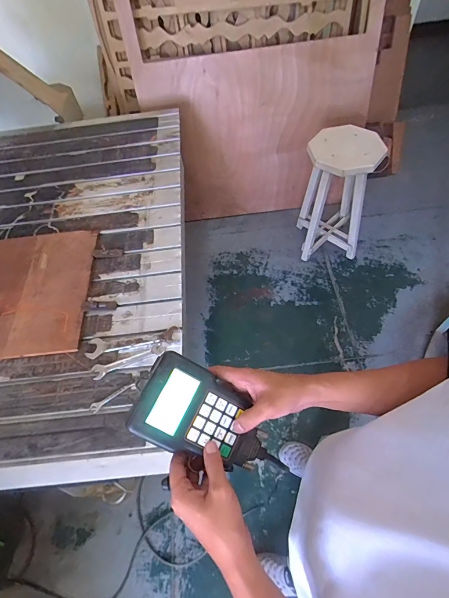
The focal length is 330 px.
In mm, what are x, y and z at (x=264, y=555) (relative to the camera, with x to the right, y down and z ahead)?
(142, 920, 1178)

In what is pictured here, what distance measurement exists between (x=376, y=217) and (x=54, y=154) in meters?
1.784

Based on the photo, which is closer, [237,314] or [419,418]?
[419,418]

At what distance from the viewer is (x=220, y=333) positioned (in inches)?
67.22

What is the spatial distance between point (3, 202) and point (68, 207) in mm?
283

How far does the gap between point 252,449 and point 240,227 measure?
1735mm

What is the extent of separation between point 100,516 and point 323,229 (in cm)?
177.7

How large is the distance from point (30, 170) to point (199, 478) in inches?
57.34

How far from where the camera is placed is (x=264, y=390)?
1.385 feet

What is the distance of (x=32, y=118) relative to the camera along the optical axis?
148.7 cm

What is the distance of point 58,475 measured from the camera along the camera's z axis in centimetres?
73.3

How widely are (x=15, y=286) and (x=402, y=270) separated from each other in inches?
72.72

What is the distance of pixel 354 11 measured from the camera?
1.607 metres

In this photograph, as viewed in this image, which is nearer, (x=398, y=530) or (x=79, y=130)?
(x=398, y=530)

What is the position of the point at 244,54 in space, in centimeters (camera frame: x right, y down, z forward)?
(9.3, -113.8, 153.0)

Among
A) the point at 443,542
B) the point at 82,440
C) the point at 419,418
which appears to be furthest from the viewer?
the point at 82,440

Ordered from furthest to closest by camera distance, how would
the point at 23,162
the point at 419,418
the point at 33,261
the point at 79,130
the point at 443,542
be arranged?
the point at 79,130 > the point at 23,162 > the point at 33,261 > the point at 419,418 > the point at 443,542

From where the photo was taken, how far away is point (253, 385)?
1.417ft

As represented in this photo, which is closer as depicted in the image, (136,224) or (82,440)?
(82,440)

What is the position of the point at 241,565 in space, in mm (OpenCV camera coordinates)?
(18, 274, 337)

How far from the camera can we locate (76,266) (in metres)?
1.050

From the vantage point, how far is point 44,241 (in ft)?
3.639

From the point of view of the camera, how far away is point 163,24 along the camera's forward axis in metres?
1.615
